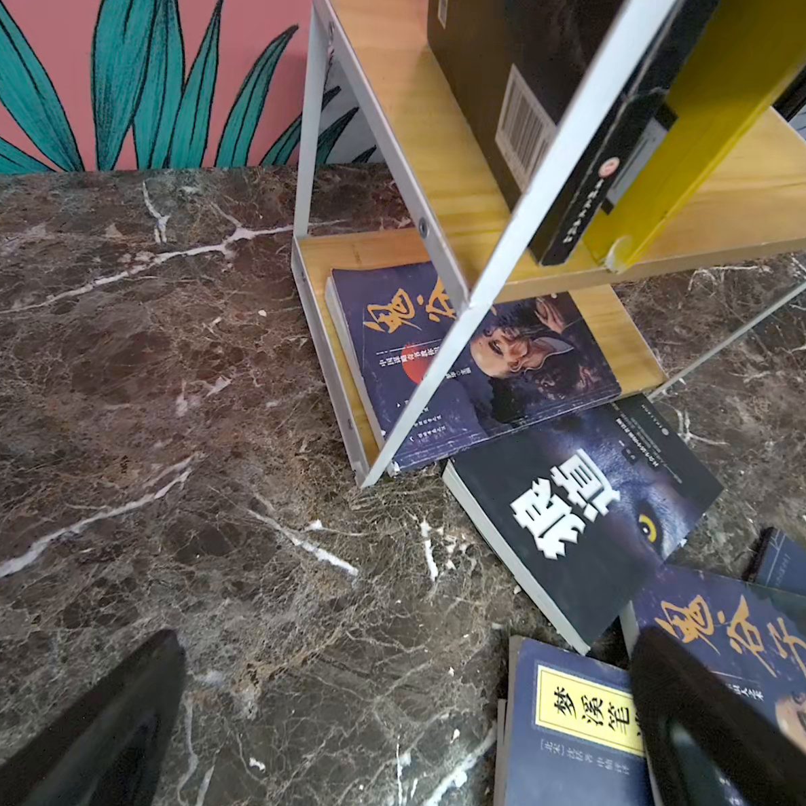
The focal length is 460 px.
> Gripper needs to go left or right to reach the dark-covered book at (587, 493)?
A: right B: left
A
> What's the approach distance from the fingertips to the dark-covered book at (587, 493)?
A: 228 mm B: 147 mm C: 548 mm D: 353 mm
A
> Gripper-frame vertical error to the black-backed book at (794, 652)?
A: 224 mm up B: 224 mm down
B
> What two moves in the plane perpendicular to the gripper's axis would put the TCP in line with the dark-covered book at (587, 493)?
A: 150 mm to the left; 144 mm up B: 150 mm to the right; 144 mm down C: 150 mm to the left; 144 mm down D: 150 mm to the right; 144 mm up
B
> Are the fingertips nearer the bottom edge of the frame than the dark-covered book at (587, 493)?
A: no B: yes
B
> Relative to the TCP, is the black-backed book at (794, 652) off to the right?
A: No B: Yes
B
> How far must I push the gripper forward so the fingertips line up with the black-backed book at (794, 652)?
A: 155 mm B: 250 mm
A
